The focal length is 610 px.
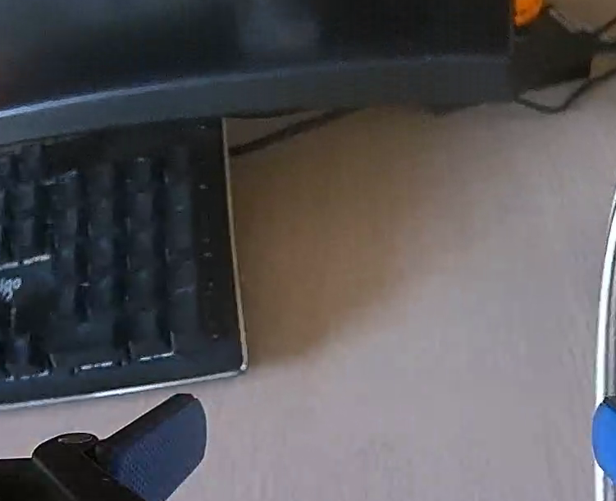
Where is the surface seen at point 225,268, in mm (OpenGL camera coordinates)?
(-34, -8, -255)

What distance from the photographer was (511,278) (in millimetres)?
257

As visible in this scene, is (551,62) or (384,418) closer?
(384,418)

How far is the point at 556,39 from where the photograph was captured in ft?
1.04

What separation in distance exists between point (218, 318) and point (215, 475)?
0.203 feet

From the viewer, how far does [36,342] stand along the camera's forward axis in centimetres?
24.3

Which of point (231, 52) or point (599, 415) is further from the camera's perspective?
point (231, 52)

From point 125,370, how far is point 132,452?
140 millimetres

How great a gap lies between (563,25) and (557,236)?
0.15 metres

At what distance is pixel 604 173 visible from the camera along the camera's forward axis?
0.29m

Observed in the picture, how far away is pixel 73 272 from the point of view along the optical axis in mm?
252

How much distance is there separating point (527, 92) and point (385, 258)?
0.15 meters

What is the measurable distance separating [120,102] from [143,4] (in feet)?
0.14

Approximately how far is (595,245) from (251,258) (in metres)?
0.16

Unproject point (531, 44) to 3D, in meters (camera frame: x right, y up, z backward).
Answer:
(0.124, 0.119, -0.320)

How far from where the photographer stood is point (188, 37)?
20.6 centimetres

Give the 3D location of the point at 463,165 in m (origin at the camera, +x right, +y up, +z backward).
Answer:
(0.080, 0.044, -0.309)

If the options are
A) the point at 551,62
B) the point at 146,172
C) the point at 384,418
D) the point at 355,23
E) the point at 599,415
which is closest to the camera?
the point at 599,415

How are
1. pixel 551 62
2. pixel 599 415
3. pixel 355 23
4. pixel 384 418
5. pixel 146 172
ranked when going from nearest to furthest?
pixel 599 415
pixel 355 23
pixel 384 418
pixel 146 172
pixel 551 62

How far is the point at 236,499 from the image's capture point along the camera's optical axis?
212 mm

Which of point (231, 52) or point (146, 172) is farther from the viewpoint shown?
point (146, 172)

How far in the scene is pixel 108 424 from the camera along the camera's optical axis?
0.795 ft

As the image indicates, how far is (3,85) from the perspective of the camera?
22.6cm
